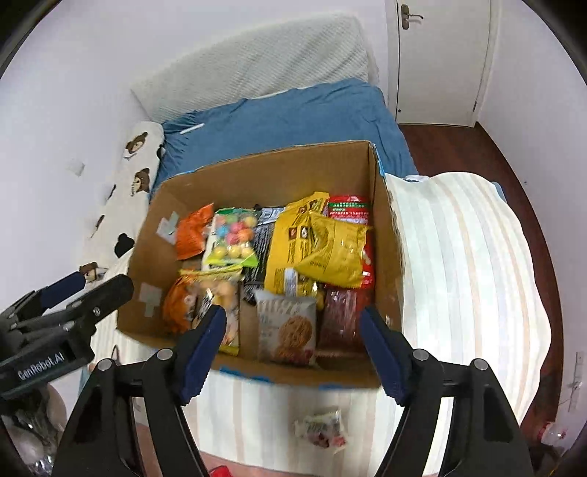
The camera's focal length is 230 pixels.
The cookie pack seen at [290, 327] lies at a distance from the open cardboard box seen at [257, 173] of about 0.201 m.
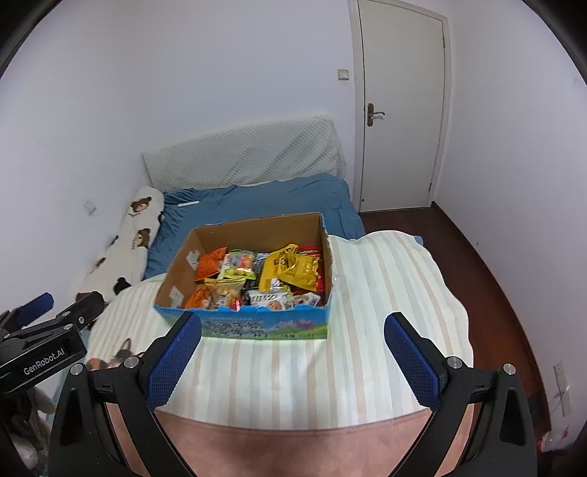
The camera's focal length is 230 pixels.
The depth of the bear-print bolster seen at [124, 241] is 1.097 m.
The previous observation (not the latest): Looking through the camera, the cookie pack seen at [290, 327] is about 0.239 m away.
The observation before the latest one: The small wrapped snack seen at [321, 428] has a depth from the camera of 0.208 m.
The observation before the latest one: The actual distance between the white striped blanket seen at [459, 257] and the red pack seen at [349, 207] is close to 0.165 m.
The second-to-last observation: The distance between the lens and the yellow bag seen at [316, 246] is 0.257 m.
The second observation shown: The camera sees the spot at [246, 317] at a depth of 0.342 m.
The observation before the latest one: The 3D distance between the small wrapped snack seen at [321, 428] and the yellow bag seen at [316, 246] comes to 0.224 m.
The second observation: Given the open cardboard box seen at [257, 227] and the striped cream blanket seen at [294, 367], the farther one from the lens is the open cardboard box.
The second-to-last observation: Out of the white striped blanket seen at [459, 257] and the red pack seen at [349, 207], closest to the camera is the white striped blanket.
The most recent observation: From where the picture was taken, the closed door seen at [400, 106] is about 1.360 m away.
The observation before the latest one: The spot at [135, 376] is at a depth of 0.061 m.
